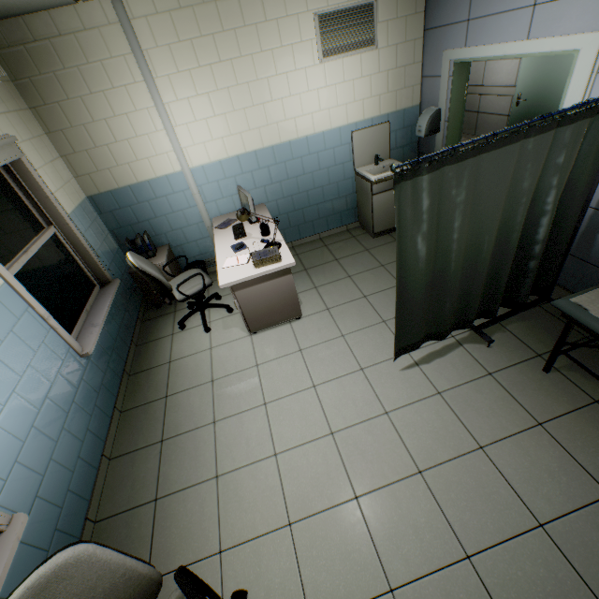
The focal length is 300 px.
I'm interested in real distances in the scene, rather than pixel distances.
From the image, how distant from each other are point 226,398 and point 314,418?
93 cm

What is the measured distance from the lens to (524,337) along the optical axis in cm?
289

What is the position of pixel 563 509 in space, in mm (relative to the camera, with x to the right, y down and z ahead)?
(1658, 1317, 1878)

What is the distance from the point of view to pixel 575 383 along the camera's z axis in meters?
2.46

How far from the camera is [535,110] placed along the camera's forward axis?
18.9 feet

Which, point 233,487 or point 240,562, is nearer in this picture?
point 240,562

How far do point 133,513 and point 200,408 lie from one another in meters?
0.92

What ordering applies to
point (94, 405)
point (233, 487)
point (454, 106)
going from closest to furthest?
point (233, 487)
point (94, 405)
point (454, 106)

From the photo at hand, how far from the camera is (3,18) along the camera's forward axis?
2.85m

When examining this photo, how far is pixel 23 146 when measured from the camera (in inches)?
118

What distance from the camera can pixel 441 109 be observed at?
3.97m

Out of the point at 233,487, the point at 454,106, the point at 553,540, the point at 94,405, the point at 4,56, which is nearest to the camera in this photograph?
the point at 553,540

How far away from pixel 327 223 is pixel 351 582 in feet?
14.5

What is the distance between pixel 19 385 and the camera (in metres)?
2.11

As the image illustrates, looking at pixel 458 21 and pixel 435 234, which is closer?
pixel 435 234

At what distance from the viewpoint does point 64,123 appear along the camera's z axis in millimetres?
3453

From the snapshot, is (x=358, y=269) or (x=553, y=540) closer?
(x=553, y=540)

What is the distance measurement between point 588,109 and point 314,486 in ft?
10.4

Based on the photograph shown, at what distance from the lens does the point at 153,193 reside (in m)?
4.11

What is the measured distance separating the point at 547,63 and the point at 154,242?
24.3 feet

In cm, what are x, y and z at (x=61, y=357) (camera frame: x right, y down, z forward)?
(-205, 50, 258)

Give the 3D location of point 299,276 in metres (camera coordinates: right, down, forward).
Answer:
(0.01, -0.34, 4.41)

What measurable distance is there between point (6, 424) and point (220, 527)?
1.58 m
